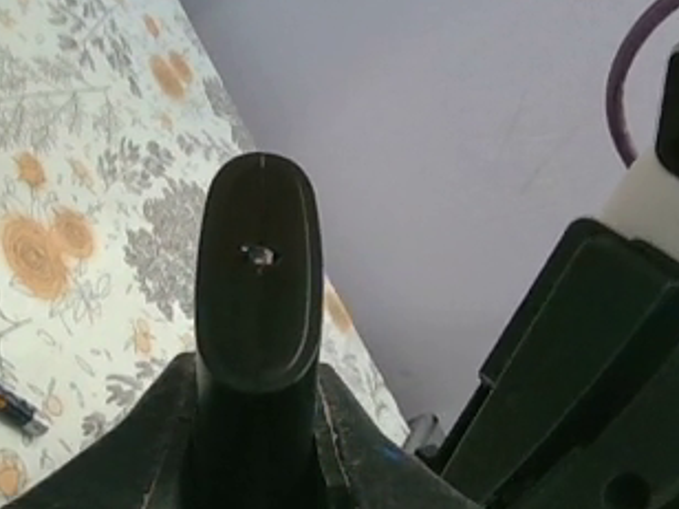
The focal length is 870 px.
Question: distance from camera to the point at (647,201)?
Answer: 20.6cm

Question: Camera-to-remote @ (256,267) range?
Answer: 9.5cm

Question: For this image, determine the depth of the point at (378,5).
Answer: 76.0cm

